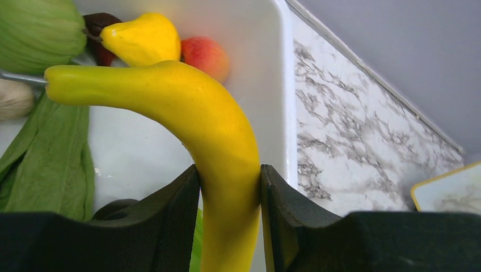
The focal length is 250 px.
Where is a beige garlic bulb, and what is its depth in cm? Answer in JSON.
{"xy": [17, 96], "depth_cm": 22.4}
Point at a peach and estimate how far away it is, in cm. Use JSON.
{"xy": [204, 55], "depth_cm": 29.5}
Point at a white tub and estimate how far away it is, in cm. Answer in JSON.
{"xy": [140, 157], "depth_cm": 30.1}
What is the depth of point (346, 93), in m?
0.538
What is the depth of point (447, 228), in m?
0.033
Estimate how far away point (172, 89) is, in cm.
10.2
